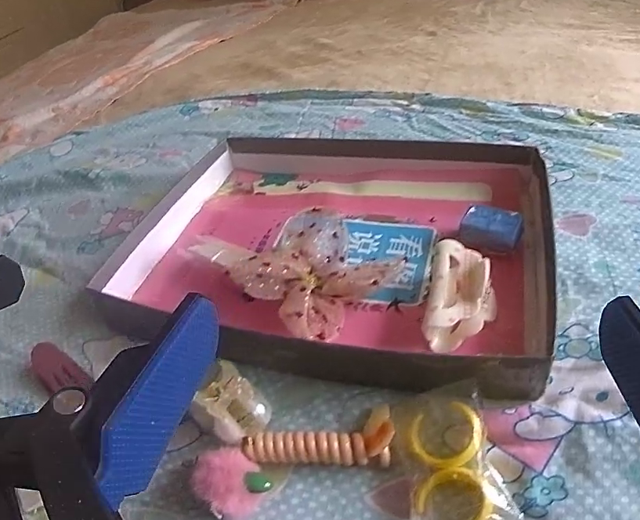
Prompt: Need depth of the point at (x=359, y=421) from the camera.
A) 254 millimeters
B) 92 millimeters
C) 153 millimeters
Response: A) 254 millimeters

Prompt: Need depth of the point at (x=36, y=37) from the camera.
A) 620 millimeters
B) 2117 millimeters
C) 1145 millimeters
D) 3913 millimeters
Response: B) 2117 millimeters

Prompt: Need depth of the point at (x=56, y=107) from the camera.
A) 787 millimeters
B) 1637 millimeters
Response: A) 787 millimeters

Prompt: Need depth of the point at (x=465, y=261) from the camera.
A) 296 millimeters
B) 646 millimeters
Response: A) 296 millimeters

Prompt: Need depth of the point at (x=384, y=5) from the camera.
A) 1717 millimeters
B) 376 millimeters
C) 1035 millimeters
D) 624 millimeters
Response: C) 1035 millimeters

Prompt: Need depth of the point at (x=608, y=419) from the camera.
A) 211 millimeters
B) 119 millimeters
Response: A) 211 millimeters

